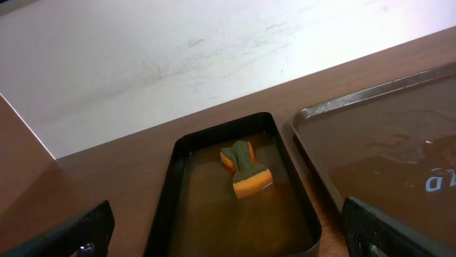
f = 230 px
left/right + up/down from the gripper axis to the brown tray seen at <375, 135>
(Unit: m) Aligning the claw with the brown tray seen at <375, 135> in the gripper's frame takes 0.219 m right and 0.087 m down.
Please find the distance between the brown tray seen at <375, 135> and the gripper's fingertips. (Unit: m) The brown tray seen at <375, 135> lies roughly 0.331 m from the fingertips.
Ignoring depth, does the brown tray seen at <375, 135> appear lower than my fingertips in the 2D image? No.
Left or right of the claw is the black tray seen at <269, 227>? Horizontally, the black tray seen at <269, 227> is offset from the gripper to the right.
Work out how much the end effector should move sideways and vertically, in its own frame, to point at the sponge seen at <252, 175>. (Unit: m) To line the gripper up with the sponge seen at <252, 175> in its own frame, it should move 0.033 m right and 0.124 m down.
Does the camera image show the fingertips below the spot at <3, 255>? No.
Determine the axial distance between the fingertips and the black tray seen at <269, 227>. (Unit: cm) The forward distance from the fingertips along the tool axis to the black tray seen at <269, 227> is 12.3 cm.
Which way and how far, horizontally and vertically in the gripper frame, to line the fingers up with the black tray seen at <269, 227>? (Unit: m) To line the gripper up with the black tray seen at <269, 227> in its own frame, it should move 0.049 m right and 0.151 m down.
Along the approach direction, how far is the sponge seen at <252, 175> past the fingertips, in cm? For the fingertips to be even with the sponge seen at <252, 175>, the arm must advance 18.5 cm.
